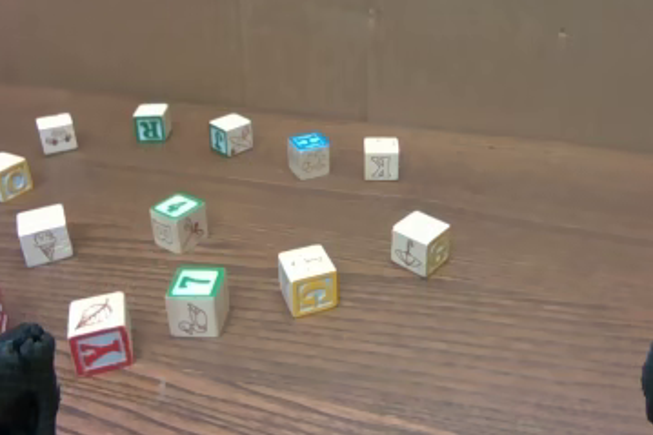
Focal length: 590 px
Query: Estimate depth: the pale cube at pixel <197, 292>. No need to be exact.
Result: 34 cm.
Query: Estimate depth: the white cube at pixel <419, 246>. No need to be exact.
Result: 40 cm.
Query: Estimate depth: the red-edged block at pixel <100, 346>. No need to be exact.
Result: 32 cm.
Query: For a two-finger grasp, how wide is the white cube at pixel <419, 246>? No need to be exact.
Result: 4 cm.
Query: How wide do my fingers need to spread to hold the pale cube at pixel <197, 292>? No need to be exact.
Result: 4 cm.
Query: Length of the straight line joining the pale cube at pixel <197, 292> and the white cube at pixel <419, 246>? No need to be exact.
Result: 15 cm.
